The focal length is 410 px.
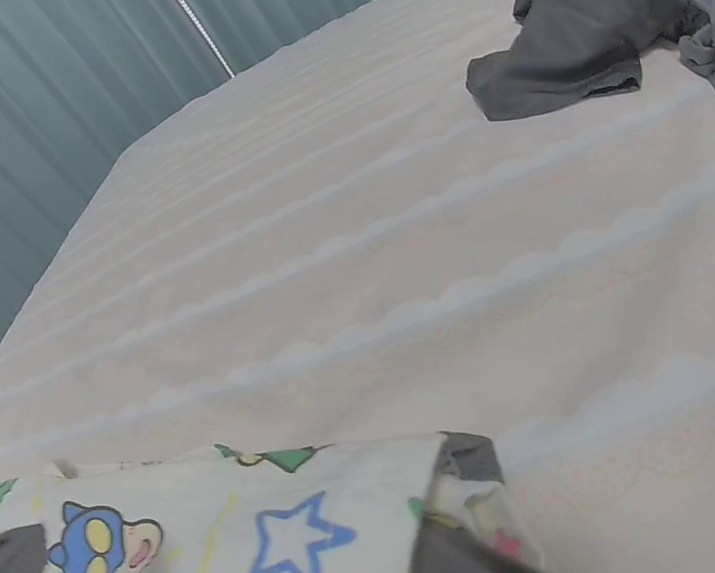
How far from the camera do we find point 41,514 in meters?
0.113

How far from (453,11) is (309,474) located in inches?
26.29

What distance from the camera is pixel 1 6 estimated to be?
2.819 ft

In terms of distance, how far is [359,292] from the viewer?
0.222 m

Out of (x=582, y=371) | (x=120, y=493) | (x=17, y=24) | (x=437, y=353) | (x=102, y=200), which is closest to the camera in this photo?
(x=120, y=493)

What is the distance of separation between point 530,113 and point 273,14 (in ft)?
3.945

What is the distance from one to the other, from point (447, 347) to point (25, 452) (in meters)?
0.295

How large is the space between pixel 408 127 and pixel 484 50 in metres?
0.155

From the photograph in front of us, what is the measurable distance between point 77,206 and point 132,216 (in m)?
1.195

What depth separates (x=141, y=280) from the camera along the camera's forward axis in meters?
0.343

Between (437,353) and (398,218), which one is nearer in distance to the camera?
(437,353)

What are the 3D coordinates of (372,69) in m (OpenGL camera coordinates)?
(0.031, 0.269, -0.505)

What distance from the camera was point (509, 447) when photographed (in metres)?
0.137

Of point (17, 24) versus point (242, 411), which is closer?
point (242, 411)

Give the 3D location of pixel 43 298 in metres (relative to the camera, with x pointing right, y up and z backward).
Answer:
(-0.423, -0.011, -0.456)

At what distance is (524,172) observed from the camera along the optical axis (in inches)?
9.54

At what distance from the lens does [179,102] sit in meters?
1.245

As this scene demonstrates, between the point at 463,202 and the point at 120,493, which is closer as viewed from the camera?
the point at 120,493

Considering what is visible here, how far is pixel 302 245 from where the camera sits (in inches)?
10.87

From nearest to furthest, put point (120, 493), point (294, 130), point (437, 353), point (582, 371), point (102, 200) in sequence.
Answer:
point (120, 493) < point (582, 371) < point (437, 353) < point (294, 130) < point (102, 200)

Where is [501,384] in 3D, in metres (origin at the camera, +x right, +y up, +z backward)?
(0.054, -0.035, -0.156)

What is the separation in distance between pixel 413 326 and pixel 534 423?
68mm

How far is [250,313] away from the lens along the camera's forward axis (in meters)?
0.243
